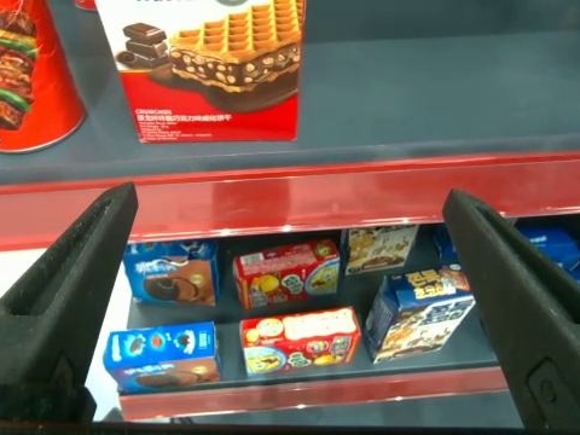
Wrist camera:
Query: Quick one: depth of the point at (220,315)? Answer in cm. Roughly is fine. Write numbers in words.
Result: fifty-six centimetres
Query: For this image, determine the depth of the point at (161,216). Answer in cm. Roughly is fine. Write numbers in words.
Result: twenty-two centimetres
Query: Could you work out the distance between the point at (146,232) and the point at (220,315)? Answer in cm. Roughly is fine. Write numbers in words.
Result: thirty-six centimetres
Query: For my depth test, please say which of the point at (158,341) and the point at (146,232) is the farther object.
Result: the point at (158,341)
Query: The point at (381,161) and the point at (435,354): which of them is farther from the lens?
Result: the point at (435,354)
Query: what depth is the point at (568,33) at
Answer in cm. Roughly is fine. Write numbers in words.
Result: thirty-three centimetres
Query: Find the distance between the point at (161,216) and the point at (381,161). Answer in cm. Roughly is fine. Write numbers in words.
Result: thirteen centimetres
